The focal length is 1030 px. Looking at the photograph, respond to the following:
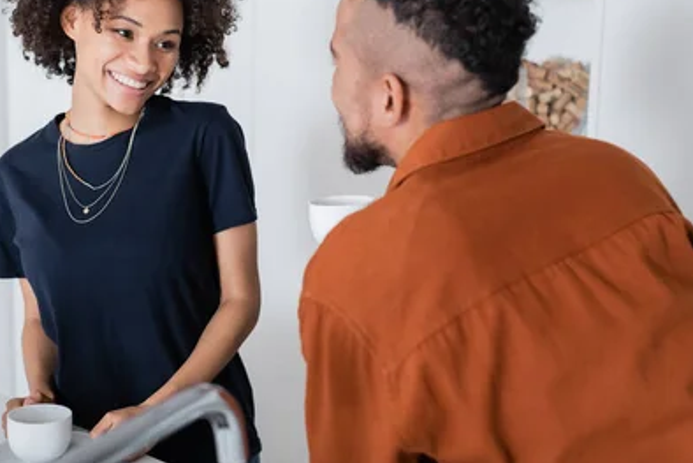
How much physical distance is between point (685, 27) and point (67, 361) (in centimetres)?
121

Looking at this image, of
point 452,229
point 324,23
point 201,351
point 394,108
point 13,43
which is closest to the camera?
point 452,229

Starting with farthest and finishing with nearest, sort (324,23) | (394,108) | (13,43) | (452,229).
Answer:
(13,43)
(324,23)
(394,108)
(452,229)

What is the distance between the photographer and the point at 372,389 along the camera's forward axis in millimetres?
1065

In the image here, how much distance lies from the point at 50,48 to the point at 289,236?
0.86 meters

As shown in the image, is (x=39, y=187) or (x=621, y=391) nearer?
(x=621, y=391)

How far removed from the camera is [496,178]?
1.09 meters

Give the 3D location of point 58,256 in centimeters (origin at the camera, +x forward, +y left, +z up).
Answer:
(166, 47, -4)

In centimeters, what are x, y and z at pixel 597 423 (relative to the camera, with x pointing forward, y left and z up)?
(104, -24, -19)

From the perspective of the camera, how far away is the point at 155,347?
1.67 metres

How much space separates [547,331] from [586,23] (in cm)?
146

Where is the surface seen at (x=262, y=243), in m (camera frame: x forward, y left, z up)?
(2.60, 0.21, -0.03)

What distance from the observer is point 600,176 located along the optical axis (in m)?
1.13

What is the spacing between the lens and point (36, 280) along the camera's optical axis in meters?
1.71

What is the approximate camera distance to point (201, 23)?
5.88 feet

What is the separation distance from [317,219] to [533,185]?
0.99 meters

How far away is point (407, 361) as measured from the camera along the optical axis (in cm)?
101

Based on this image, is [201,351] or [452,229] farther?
[201,351]

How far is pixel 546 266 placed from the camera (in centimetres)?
105

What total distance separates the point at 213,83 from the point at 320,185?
0.43 metres

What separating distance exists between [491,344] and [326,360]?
0.17m

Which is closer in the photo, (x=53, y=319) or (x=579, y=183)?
(x=579, y=183)

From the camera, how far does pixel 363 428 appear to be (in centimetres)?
110
